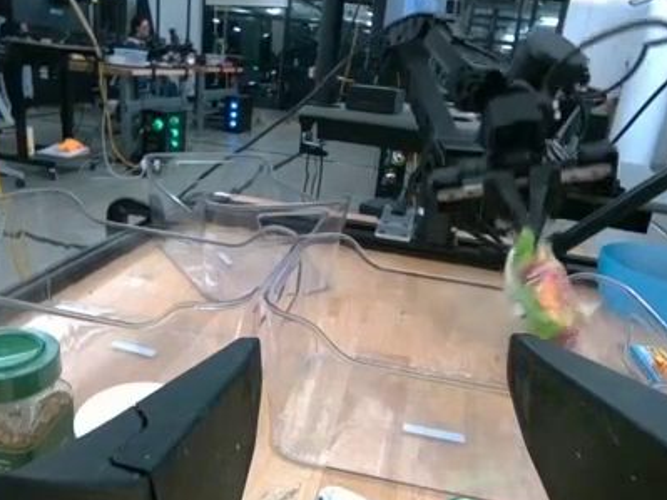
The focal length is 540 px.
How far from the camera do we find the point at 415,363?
0.475 meters

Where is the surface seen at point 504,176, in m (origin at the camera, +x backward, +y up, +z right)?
(-0.527, 0.071, 0.165)

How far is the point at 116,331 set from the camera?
0.468 m

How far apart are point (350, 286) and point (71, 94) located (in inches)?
177.69

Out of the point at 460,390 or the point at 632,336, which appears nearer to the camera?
the point at 460,390

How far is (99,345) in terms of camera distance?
1.460ft

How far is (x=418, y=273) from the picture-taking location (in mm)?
686

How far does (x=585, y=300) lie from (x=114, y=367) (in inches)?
21.41

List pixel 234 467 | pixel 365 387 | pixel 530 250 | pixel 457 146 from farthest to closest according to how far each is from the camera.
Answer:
pixel 457 146 > pixel 530 250 > pixel 365 387 > pixel 234 467

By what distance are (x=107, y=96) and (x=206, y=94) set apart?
838 millimetres

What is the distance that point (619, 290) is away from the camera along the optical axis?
61.3 cm

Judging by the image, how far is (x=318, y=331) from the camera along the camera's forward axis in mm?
502

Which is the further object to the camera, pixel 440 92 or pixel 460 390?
pixel 440 92

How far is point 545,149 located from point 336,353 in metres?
0.280

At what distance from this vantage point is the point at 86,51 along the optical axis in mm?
4146

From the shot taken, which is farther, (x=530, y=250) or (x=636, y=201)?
(x=636, y=201)

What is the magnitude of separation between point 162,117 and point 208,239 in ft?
15.323

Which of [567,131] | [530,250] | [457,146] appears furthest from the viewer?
[457,146]

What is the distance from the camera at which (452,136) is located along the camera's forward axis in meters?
0.705

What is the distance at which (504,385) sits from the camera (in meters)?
0.455

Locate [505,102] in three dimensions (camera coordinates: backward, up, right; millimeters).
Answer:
(-518, 140, 164)

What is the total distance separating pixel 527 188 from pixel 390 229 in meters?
0.272

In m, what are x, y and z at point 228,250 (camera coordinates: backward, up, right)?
(-0.590, 0.000, -0.115)
